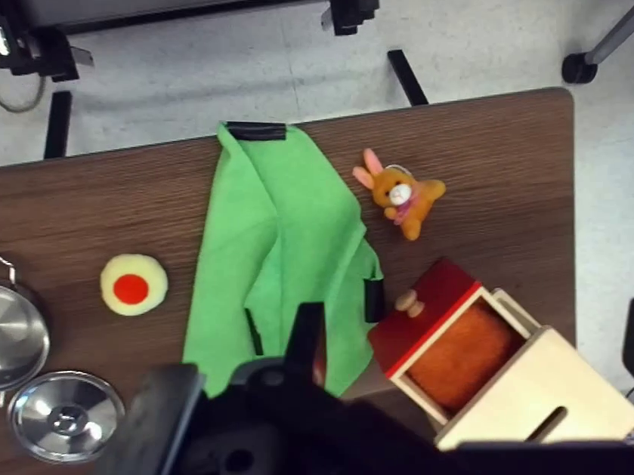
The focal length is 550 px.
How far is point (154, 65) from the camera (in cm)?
104.1
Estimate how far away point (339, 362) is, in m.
0.550
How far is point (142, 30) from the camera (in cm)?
102.0
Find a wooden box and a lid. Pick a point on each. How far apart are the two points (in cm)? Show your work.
Wooden box: at (487, 367), depth ≈ 50.5 cm
Lid: at (67, 411), depth ≈ 50.5 cm
Offset in the image plane ≈ 38.4 cm
Depth offset = 50.5 - 50.5 = 0.0 cm
Straight-line distance = √(offset in the image plane² + depth offset²) = √(38.4² + 0.0²) = 38.4 cm
